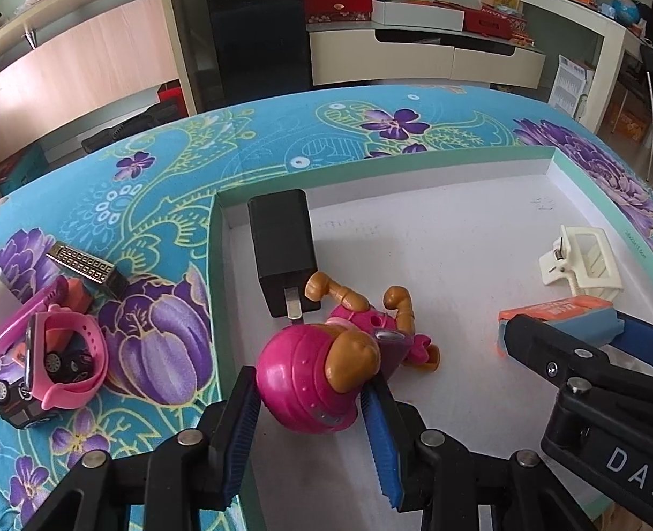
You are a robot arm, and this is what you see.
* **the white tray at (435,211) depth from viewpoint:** 8.5 inches.
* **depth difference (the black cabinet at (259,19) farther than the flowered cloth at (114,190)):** 24.7 inches.
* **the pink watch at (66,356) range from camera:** 5.0 inches.
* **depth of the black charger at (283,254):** 5.7 inches.
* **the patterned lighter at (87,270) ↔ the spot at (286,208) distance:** 5.4 inches.
